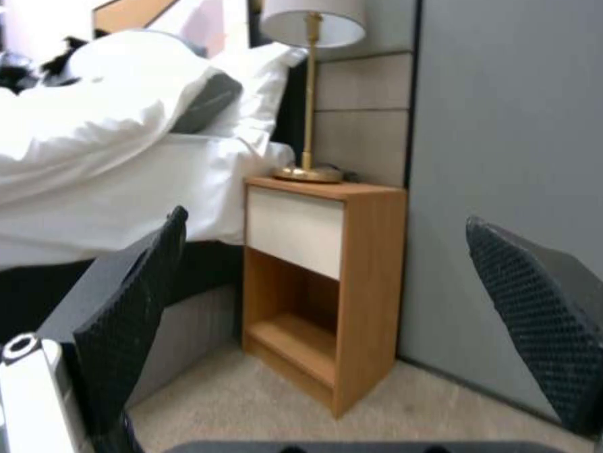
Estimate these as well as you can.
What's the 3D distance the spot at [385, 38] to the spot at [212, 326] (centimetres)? They're about 83.2 cm apart.
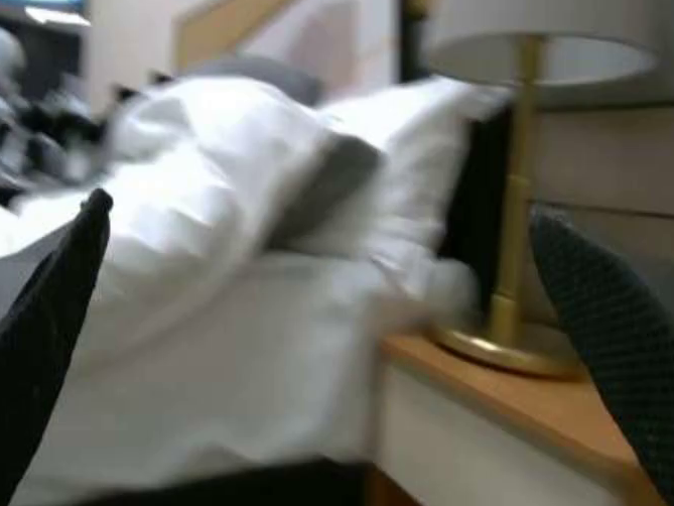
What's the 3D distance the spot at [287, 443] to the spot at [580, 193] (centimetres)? They're about 58.4 cm apart.
